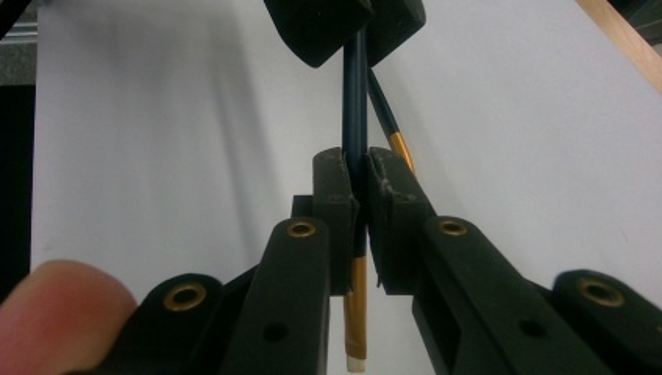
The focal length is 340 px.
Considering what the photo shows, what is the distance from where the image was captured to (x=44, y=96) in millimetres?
202

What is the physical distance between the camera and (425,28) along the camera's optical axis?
0.978ft

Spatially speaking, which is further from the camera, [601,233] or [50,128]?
[601,233]

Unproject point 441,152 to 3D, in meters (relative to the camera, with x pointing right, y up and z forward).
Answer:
(0.077, 0.025, 0.238)

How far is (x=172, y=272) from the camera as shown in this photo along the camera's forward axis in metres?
0.170

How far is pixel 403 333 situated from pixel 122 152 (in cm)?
18.6

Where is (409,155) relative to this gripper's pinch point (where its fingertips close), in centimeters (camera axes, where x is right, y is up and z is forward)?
(4.3, 2.8, 11.2)

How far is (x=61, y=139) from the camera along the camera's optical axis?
19.1 cm

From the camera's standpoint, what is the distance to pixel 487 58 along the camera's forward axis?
0.296 m

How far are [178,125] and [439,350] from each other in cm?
19.5

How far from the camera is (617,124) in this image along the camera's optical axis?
11.37 inches

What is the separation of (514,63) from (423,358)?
26.3 cm

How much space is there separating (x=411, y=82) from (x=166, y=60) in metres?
0.178

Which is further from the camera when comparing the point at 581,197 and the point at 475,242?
the point at 581,197

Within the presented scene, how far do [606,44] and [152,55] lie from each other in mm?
422

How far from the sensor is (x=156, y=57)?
230 millimetres

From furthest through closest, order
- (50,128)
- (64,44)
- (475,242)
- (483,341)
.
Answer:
(64,44) > (50,128) > (475,242) > (483,341)

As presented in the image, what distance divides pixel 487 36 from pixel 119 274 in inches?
13.40

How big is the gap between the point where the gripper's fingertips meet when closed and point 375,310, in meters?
0.090

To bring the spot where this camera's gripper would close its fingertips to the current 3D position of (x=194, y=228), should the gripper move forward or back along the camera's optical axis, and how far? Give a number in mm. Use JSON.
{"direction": "forward", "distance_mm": 69}

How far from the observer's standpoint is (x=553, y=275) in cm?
20.9

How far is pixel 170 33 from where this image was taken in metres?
0.242

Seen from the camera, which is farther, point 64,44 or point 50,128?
point 64,44

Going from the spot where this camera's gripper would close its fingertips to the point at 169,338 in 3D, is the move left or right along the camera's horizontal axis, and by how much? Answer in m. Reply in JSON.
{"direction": "left", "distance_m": 0.033}

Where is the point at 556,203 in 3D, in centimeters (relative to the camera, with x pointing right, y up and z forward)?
(15.8, -1.2, 23.6)

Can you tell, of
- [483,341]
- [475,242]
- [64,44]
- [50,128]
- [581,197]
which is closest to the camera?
[483,341]

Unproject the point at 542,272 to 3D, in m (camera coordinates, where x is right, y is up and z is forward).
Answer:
(0.131, -0.053, 0.209)
